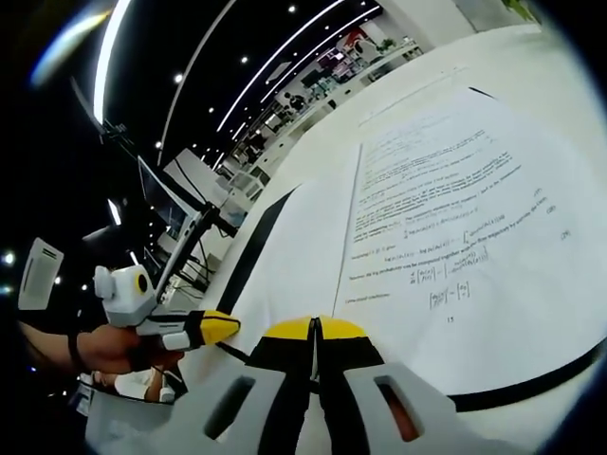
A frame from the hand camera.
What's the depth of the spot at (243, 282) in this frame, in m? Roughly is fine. 0.30 metres
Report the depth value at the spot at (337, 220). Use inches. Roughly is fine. 8 inches
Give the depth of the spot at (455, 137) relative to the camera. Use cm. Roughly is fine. 13 centimetres
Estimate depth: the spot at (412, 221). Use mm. 121 millimetres
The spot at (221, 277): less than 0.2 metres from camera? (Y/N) N
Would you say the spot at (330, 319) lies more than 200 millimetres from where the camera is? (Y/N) N
